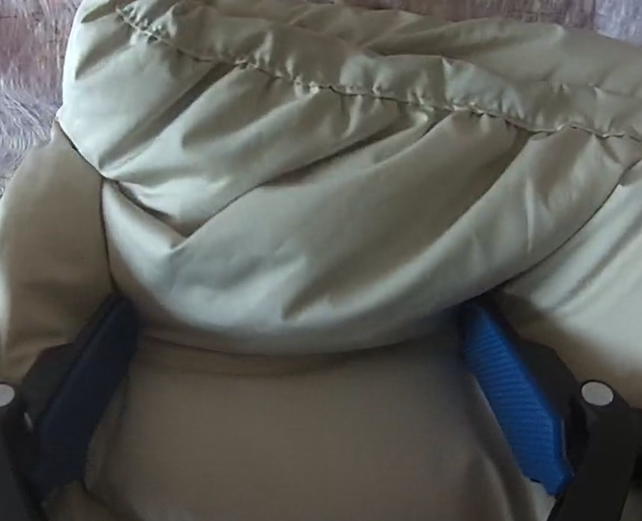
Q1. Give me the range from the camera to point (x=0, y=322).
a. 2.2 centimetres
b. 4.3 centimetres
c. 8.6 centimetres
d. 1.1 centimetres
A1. c.

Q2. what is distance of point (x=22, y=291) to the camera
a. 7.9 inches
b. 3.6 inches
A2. b.

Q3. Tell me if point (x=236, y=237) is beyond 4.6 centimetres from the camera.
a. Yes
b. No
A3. a.

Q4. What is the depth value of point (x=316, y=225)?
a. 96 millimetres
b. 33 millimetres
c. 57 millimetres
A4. a.

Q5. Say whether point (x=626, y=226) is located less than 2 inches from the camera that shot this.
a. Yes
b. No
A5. b.

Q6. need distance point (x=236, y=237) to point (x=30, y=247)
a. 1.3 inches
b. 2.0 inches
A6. b.

